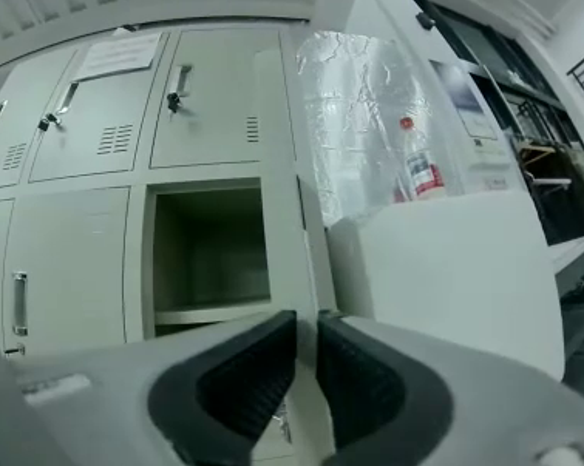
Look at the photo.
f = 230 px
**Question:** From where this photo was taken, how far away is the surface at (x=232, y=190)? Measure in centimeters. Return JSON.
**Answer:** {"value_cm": 42.7}

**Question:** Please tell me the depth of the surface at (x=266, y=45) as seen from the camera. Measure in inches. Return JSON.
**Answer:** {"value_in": 18.1}

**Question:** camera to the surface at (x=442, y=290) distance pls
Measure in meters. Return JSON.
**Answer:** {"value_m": 0.323}

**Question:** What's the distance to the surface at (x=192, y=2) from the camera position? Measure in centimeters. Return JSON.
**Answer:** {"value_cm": 93.4}

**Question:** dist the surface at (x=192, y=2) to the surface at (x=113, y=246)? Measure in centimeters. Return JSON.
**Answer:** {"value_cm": 154.3}

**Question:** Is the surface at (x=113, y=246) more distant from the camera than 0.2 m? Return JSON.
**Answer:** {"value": true}

